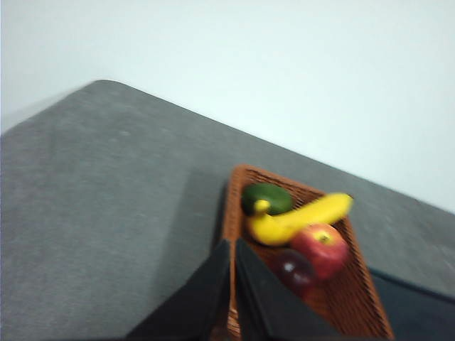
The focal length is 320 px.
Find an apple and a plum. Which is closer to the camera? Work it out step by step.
Apple: pixel (321, 247), depth ≈ 39.9 cm
Plum: pixel (290, 271), depth ≈ 35.1 cm
Depths: 35.1 < 39.9
Closer: plum
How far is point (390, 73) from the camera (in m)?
0.711
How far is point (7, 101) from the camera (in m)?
0.764
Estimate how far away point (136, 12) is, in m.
0.666
